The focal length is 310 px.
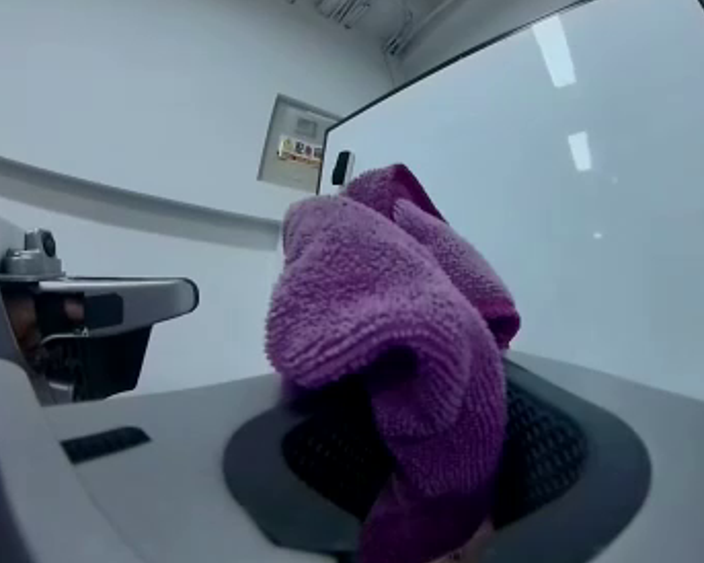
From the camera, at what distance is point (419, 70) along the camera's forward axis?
182.8cm

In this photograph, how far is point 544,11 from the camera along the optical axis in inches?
37.21

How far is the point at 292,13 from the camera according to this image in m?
1.653

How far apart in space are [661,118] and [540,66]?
27.3 cm

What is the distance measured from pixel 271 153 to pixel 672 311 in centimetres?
186.9

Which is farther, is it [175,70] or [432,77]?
[175,70]

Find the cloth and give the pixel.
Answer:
(395, 313)

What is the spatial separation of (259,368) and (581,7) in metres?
2.073

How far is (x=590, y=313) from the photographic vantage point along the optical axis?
388 mm

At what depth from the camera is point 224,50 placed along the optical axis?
4.952ft

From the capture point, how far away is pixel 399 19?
1.719 meters

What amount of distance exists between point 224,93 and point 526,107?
1.673 meters

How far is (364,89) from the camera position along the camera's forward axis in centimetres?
192.5

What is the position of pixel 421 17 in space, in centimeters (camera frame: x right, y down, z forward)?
(39.5, -186.4, 165.6)

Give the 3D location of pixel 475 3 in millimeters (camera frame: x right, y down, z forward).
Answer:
(682, -1736, 1324)

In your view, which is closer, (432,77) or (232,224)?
(432,77)

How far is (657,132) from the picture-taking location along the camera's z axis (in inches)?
10.94

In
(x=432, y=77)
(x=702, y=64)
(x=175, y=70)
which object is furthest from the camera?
(x=175, y=70)
